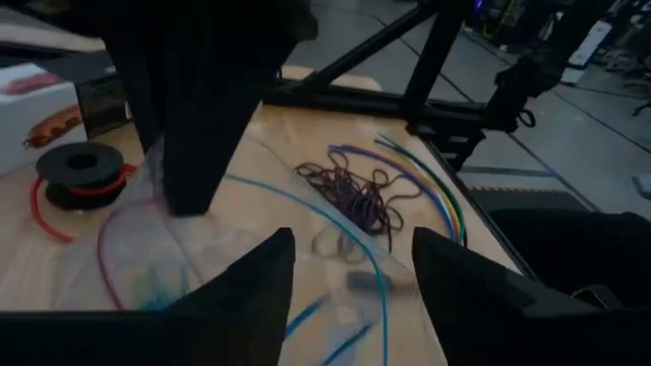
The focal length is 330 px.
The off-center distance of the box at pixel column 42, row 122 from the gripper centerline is 30 centimeters to the left.
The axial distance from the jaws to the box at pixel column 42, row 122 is 23 centimeters.
